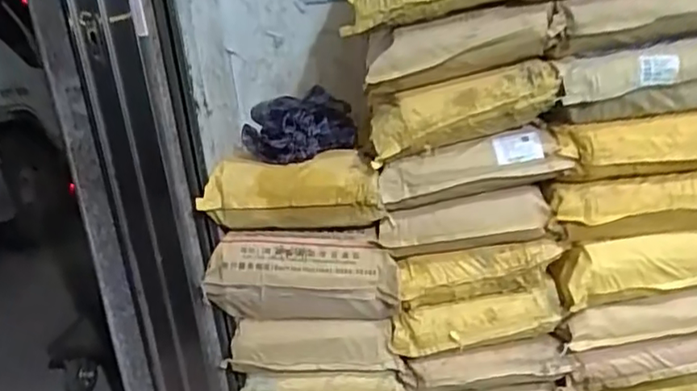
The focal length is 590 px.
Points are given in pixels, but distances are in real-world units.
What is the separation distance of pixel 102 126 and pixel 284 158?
400 mm

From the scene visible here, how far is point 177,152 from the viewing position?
133.4 cm

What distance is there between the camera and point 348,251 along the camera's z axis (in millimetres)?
1399

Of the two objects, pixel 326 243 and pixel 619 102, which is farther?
pixel 326 243

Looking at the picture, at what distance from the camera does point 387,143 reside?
127.4 centimetres

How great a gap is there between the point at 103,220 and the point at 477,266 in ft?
2.878

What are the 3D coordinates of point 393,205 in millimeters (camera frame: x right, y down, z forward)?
(103, 24, 1365)

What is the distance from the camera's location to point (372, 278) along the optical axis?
4.564ft

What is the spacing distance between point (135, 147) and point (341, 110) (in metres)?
0.485

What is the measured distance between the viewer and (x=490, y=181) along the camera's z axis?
1348 mm

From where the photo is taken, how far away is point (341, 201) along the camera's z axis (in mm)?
1361

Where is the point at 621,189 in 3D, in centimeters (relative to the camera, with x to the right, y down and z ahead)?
(60.6, -1.2, 132.5)

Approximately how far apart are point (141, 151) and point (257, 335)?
509mm

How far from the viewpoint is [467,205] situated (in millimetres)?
1377

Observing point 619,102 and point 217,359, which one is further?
point 217,359

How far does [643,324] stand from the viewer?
1372mm

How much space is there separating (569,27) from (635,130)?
0.900 feet

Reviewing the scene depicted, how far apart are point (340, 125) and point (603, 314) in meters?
0.759

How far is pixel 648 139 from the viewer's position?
1322 millimetres

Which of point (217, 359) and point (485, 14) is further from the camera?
point (217, 359)

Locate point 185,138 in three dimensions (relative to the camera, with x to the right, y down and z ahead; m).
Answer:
(-0.363, -0.128, 1.324)
